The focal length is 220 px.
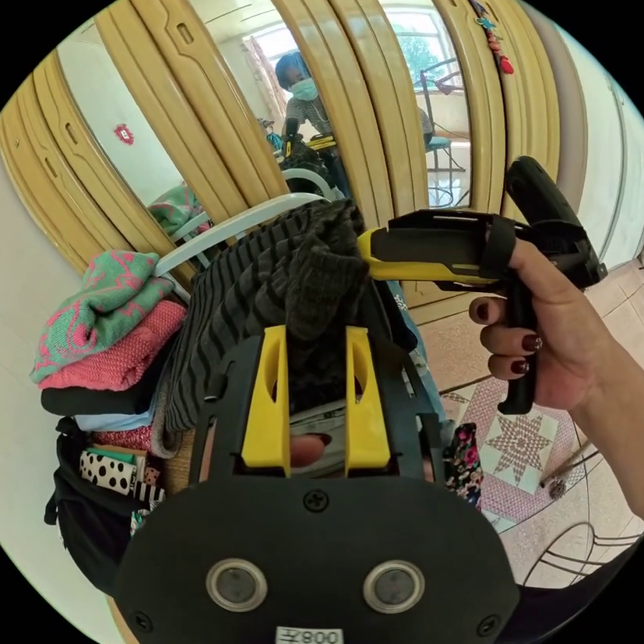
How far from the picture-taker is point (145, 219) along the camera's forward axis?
60.8 centimetres

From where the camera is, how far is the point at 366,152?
1.846 ft

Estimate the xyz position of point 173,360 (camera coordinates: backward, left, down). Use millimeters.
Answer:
(-669, 538, 130)

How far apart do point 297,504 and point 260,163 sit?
777mm

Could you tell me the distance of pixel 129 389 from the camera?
1.423ft

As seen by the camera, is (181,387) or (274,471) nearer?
(274,471)

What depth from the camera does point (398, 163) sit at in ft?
1.96

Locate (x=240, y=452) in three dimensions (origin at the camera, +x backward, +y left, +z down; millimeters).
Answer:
(-60, 27, 43)

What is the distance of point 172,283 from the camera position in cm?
67.1

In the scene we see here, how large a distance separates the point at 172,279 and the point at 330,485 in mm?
860

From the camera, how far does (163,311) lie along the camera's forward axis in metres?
0.58

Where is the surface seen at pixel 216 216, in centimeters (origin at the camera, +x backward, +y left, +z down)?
(-67.0, 37.0, -37.9)

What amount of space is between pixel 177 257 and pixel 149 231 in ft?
0.75

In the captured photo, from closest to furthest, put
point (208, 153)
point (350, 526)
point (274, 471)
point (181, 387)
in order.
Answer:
point (350, 526) → point (274, 471) → point (181, 387) → point (208, 153)

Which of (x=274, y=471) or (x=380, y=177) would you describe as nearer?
(x=274, y=471)

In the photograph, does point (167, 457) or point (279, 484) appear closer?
point (279, 484)

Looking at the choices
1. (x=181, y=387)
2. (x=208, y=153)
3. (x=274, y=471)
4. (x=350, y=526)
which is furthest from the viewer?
(x=208, y=153)

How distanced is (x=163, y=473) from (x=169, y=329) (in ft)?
1.54

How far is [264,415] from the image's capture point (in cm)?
7.3

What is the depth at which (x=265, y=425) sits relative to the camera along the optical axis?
7.0cm

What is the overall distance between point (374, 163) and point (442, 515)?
801mm

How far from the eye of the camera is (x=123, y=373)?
40.0cm
